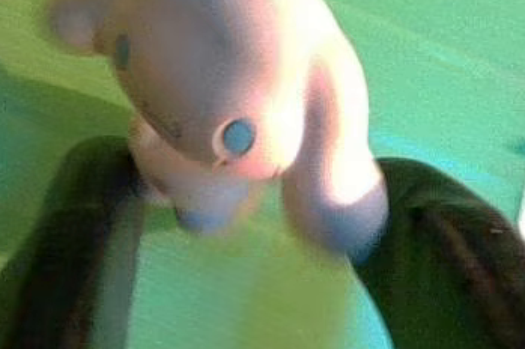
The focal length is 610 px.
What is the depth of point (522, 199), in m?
0.138
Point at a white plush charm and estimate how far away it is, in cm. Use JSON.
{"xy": [238, 69], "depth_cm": 7.3}
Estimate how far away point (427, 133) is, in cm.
13.9
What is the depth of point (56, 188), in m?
0.086
